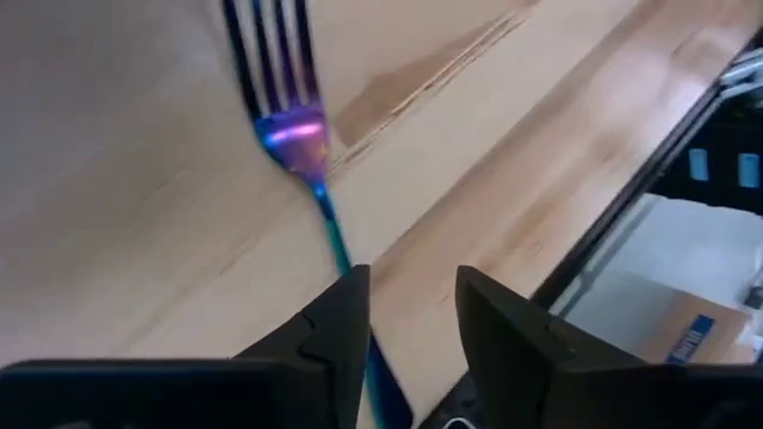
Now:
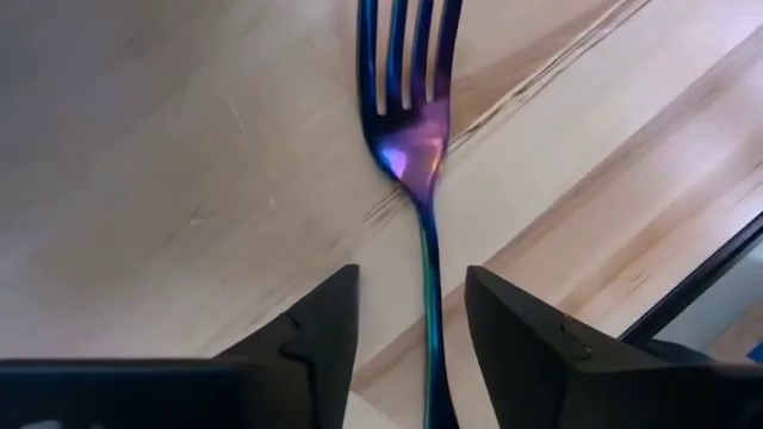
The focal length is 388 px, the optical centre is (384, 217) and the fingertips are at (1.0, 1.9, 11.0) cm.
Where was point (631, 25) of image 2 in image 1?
[501, 46]
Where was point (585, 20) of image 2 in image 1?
[468, 39]
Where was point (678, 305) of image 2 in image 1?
[576, 267]
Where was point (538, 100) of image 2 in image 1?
[442, 94]
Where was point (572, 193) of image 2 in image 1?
[474, 171]
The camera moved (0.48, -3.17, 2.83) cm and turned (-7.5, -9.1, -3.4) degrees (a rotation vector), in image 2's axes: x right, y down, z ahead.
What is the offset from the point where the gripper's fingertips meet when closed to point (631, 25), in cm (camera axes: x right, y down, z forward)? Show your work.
Match in image 1: (501, 46)
Lens distortion: small
Corrected for the turn = (501, 46) rotated by (7.5, 9.1, 3.4) degrees = (597, -23)
Shift in y = -23 - 25 = -48 px
Pixels from centre = -23 - 217 = -240 px
Depth = (focal length * move down - pixels from centre * move ahead) / shift = (388 * (-3.17) - (-240) * 2.83) / (-48) = (-1229.96 - (-679.2)) / (-48) = -550.76 / (-48) = 11.5 cm
Right of the camera = (x - centre x) * depth / focal length = (631 - 384) * 11.5 / 388 = 7.3 cm
Down from the camera = (y - centre y) * depth / focal length = (25 - 217) * 11.5 / 388 = -5.7 cm
From the fingertips = (right, down, depth) - fingertips = (7.3, -5.7, 11.5) - (1.0, 1.9, 11.0) = (6.3, -7.6, 0.5) cm
Between the fingers? no
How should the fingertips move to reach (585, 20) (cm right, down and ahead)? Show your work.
Match in image 1: (468, 39)
Lens distortion: small
Corrected for the turn = (468, 39) rotated by (7.5, 9.1, 3.4) degrees = (558, -31)
Shift in y = -31 - 20 = -51 px
Pixels from centre = -31 - 217 = -248 px
Depth = (focal length * move down - pixels from centre * move ahead) / shift = (388 * (-3.17) - (-248) * 2.83) / (-51) = (-1229.96 - (-701.84)) / (-51) = -528.12 / (-51) = 10.4 cm
Right of the camera ~ 5.5 cm
Down from the camera ~ -5.4 cm
From the fingertips = (right, down, depth) - fingertips = (5.5, -5.4, 10.4) - (1.0, 1.9, 11.0) = (4.5, -7.3, -0.6) cm
Between the fingers? no
